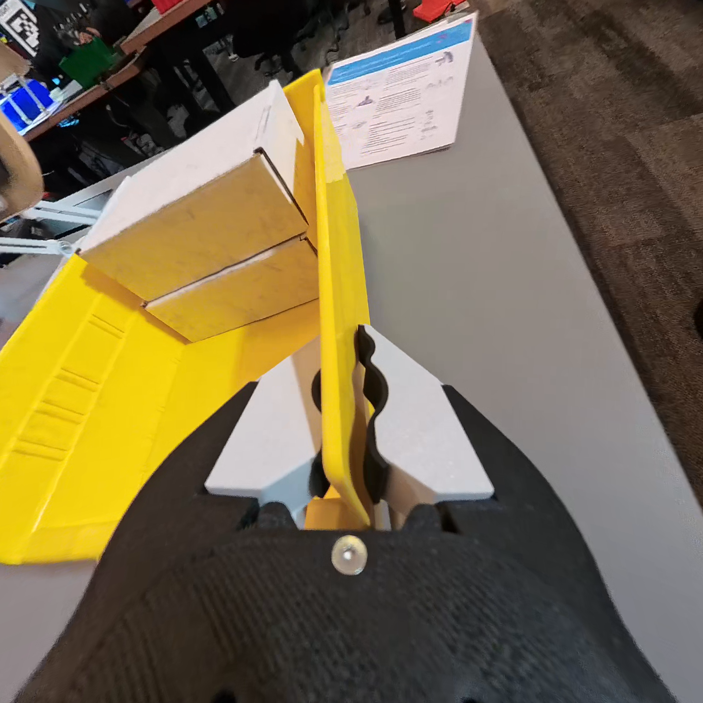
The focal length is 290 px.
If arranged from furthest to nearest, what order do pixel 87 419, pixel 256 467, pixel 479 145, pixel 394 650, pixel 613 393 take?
pixel 479 145, pixel 87 419, pixel 613 393, pixel 256 467, pixel 394 650

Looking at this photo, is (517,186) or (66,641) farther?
(517,186)

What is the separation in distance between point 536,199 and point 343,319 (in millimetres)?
218

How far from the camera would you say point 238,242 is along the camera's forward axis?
198 millimetres

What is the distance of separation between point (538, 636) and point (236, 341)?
0.25 m

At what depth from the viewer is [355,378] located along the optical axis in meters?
0.12

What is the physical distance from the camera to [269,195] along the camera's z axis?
0.571 ft

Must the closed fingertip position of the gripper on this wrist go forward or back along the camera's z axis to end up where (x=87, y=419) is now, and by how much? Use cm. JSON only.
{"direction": "forward", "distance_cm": 4.1}

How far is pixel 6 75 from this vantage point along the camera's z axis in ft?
4.62

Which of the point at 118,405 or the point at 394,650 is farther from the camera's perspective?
the point at 118,405

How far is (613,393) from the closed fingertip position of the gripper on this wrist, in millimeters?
146

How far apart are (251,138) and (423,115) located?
264mm

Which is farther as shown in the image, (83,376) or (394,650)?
(83,376)

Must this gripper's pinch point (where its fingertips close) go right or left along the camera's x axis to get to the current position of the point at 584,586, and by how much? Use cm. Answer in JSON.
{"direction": "right", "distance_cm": 3.9}

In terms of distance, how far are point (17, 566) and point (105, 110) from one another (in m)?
2.22

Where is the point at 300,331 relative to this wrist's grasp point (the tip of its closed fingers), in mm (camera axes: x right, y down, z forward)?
(-40, -2, 82)

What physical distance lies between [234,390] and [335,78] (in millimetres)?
517

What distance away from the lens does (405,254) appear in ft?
0.83

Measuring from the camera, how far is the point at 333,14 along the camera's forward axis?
258.0 cm

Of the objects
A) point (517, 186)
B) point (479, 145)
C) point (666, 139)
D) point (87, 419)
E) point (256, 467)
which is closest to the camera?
point (256, 467)

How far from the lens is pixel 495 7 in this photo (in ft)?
6.17

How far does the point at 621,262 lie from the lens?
901 millimetres

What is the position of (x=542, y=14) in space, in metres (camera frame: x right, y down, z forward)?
(1.070, -1.886, 1.652)

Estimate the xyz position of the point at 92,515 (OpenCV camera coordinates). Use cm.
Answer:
(-15.8, 10.0, 18.0)

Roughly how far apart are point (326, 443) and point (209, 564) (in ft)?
0.11

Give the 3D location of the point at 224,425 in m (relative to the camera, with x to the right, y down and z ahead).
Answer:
(-0.034, 0.020, 0.079)

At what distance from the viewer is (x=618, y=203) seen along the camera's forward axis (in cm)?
98.7
